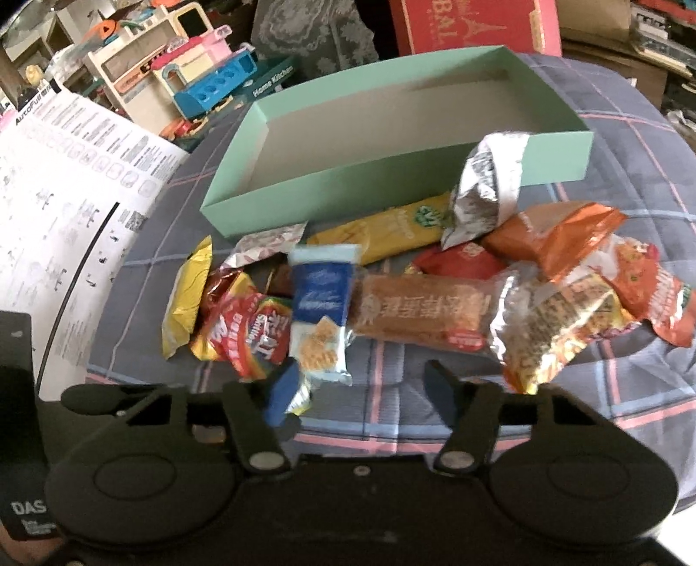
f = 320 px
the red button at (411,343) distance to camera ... No red button in this image.
grey plaid cloth pixel ... (609,143)
